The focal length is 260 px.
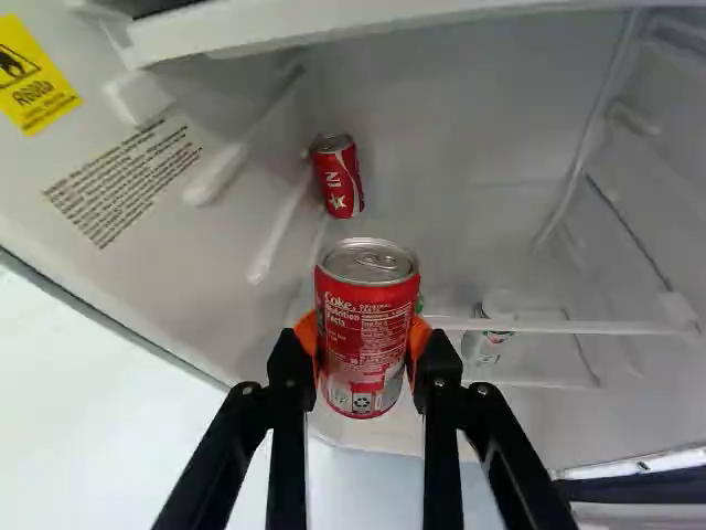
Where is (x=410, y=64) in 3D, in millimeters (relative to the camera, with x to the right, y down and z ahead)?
(61, -273, 329)

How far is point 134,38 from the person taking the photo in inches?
4.41

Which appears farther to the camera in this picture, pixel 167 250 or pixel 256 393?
pixel 167 250

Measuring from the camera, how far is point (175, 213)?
0.16m

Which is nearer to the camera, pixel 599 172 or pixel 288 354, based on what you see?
pixel 288 354

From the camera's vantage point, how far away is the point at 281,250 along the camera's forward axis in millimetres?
280

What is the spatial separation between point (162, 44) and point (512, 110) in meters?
0.39

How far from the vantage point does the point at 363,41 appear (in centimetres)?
31.8

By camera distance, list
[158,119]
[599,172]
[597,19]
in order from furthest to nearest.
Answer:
[599,172] → [597,19] → [158,119]

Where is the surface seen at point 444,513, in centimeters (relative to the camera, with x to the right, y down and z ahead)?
(2.4, 7.1, 7.8)

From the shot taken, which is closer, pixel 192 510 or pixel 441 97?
pixel 192 510

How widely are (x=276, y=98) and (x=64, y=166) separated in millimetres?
211

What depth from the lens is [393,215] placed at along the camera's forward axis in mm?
480

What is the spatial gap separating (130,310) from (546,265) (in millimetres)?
547

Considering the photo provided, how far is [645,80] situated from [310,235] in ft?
1.39

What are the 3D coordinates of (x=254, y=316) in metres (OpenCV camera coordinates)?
(-0.096, 0.033, 0.234)

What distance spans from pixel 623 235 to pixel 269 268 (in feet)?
1.33

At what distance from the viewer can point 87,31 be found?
104mm

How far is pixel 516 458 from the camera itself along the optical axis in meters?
0.09

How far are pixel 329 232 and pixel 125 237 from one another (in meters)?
0.29

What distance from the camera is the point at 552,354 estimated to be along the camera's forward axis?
1.218 feet

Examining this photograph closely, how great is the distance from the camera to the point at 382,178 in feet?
1.43

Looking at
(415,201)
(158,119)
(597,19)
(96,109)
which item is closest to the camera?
(96,109)
